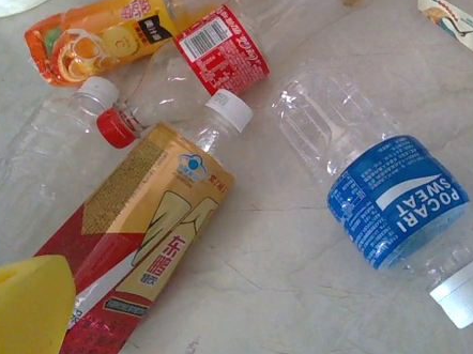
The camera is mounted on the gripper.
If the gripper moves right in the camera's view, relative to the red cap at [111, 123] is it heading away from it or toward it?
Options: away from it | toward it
away from it

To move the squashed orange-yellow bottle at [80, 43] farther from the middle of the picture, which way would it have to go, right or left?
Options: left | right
left

